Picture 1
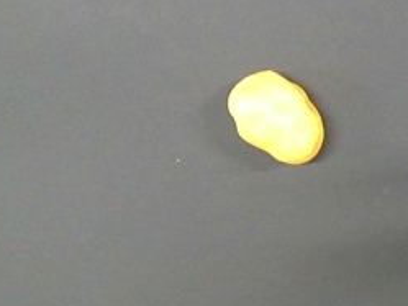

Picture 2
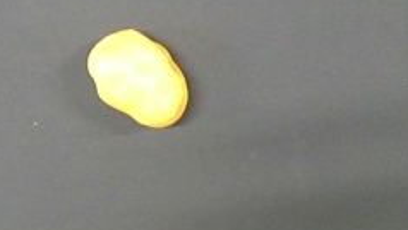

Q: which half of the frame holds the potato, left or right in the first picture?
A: right
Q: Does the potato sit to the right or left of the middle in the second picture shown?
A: left
